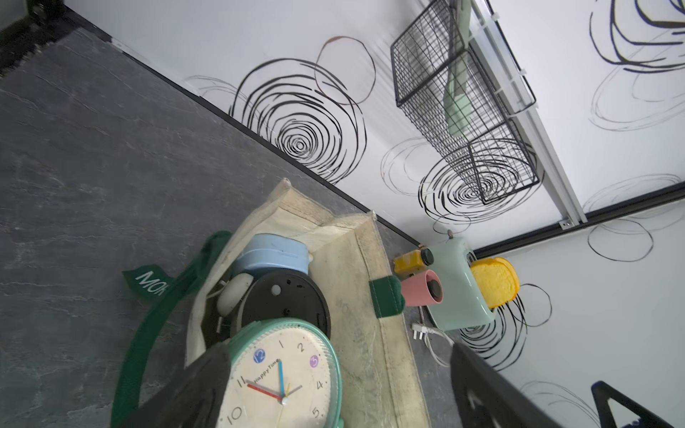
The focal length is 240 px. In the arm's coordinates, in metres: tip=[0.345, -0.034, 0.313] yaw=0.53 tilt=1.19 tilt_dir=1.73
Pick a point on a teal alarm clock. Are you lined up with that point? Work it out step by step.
Teal alarm clock: at (284, 388)
Where the gripper would land if it went straight down: (167, 373)
Error right in the image ≈ 0.064 m
Error up in the image ≈ -0.013 m
Image right, in the arm's axes = (cos(yaw), sin(yaw)) = (cos(0.53), sin(0.53)) = (0.863, 0.506)
Image up, in the arm's axes = (-sin(yaw), cos(yaw)) = (-0.506, 0.863)
Move = error right · image right + error up · image up = 0.064 · (0.863, 0.506) + (-0.013) · (-0.506, 0.863) = (0.062, 0.021) m
New position = tip + move = (0.345, -0.034) + (0.062, 0.021) = (0.407, -0.013) m
Length of the move = √(0.062² + 0.021²) = 0.065 m
Lined up (within 0.02 m)? 0.065 ≥ 0.02, so no
